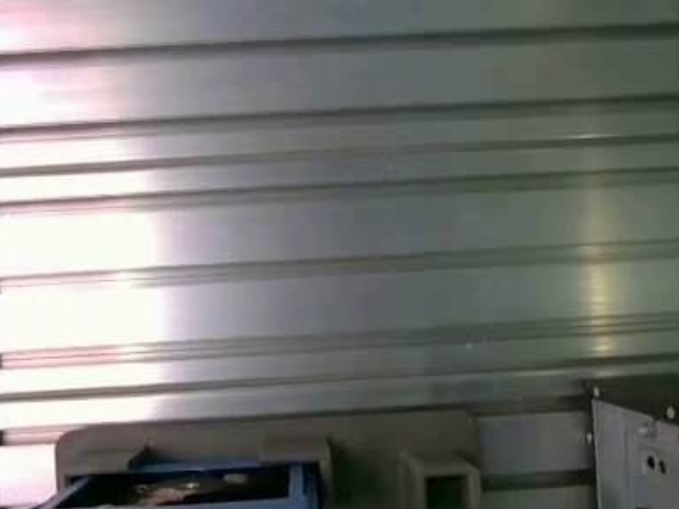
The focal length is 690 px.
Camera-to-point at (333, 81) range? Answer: 14.7 inches
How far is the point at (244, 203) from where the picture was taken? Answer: 14.4 inches
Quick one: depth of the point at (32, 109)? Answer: 14.3 inches
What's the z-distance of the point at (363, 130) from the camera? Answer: 14.7 inches
